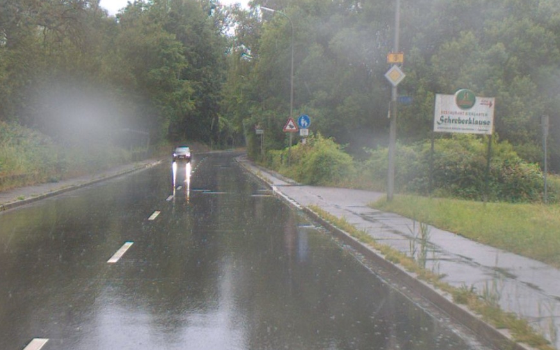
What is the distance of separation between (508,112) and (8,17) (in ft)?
107

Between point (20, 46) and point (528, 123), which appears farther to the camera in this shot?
point (528, 123)

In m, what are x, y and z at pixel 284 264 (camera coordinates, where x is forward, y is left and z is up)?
(56.30, -0.21, -4.61)

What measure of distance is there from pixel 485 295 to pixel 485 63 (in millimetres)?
55254

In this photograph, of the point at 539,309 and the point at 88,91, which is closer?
the point at 539,309

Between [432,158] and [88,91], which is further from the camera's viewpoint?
[88,91]

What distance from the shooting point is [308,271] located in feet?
160

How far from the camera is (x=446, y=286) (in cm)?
1102

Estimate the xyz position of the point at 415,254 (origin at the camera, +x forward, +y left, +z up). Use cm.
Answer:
(1345, -174, -98)

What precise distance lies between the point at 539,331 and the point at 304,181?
35.6 m

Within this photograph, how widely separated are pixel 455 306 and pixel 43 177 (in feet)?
105

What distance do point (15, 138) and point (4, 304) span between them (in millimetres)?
10102

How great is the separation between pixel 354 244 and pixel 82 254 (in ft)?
134

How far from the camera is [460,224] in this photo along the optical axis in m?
19.2

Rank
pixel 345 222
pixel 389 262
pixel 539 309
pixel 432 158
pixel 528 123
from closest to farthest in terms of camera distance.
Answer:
pixel 539 309 → pixel 389 262 → pixel 345 222 → pixel 432 158 → pixel 528 123

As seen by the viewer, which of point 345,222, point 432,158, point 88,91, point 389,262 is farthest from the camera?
point 88,91

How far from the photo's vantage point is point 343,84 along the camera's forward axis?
71.0 m

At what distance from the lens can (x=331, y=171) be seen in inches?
1648

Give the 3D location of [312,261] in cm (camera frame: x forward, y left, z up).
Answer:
(4888, -149, -385)

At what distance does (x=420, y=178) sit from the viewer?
39.5 metres

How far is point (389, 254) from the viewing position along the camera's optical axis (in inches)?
561

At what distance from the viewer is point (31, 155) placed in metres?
40.1

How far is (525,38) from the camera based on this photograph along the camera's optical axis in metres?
66.8
